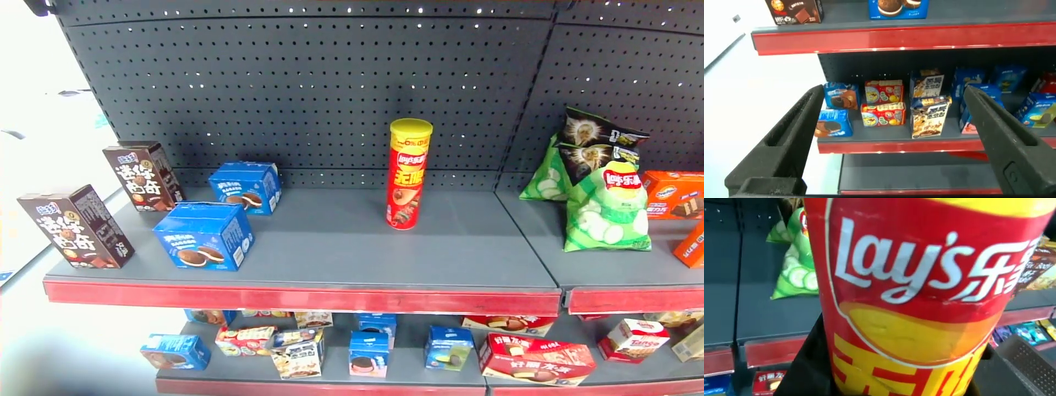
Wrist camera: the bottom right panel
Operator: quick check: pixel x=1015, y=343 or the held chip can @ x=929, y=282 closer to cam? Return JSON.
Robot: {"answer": "held chip can @ x=929, y=282"}
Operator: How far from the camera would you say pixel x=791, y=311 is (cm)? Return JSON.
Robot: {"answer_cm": 36.6}
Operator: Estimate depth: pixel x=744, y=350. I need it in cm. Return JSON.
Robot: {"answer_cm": 30.8}
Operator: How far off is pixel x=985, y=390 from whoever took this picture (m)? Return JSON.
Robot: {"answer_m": 0.072}
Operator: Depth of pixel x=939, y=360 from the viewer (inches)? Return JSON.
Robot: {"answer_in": 2.3}
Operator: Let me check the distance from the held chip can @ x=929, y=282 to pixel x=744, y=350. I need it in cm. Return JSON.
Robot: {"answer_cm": 34.5}
